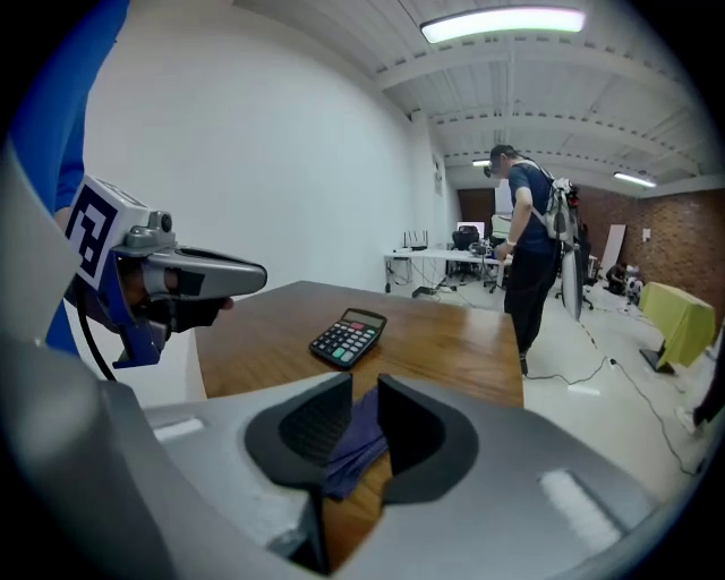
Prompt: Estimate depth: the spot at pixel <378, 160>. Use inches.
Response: Close to 56.4in.

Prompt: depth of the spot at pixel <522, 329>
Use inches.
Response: I'd estimate 31.5in.

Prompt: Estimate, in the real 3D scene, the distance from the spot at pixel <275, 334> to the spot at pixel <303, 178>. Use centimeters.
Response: 93.1cm

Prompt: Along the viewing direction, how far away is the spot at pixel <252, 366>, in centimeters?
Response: Roughly 29.2cm.

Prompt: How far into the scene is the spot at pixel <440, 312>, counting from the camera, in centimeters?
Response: Looks like 47.1cm.

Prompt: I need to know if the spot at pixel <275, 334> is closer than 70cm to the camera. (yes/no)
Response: yes

